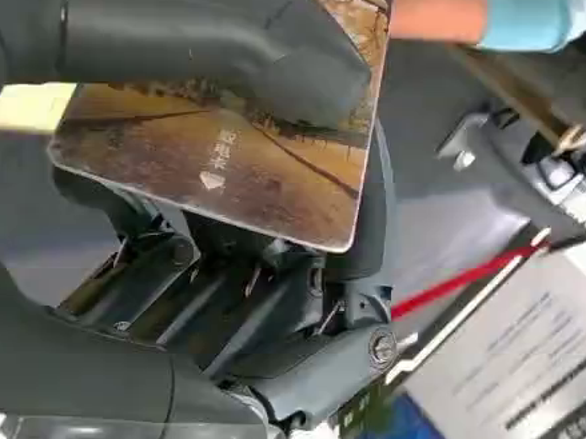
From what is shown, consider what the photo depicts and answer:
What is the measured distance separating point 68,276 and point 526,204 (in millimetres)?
2229

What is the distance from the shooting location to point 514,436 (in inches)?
254.51

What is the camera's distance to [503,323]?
6.56m

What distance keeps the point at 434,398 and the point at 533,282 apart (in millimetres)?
1979

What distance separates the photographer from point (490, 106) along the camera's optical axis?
3.18m

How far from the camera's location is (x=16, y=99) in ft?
2.08

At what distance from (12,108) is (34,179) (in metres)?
1.13

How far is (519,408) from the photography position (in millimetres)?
6418

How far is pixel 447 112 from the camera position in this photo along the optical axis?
2959 millimetres

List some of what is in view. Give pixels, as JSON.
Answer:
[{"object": "card", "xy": [228, 120]}]

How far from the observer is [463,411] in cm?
687.9

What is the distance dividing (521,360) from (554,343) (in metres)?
0.45

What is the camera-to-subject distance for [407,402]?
284.77 inches

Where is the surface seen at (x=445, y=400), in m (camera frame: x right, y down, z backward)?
(1.907, 2.272, -7.028)

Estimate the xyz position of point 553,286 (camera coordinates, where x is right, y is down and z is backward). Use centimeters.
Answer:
(290.5, 74.6, -617.8)
